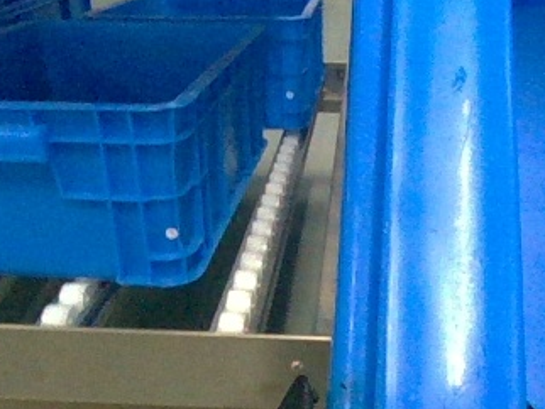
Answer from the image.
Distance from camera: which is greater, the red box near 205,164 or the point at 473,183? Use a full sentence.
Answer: I don't see the red box anywhere in the frame.
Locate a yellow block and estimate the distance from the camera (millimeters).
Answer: No yellow block in view, so I can't say.
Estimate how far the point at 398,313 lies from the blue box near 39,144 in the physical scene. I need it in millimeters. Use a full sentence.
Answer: The blue box near 39,144 and the point at 398,313 sit about 523 millimeters from each other.
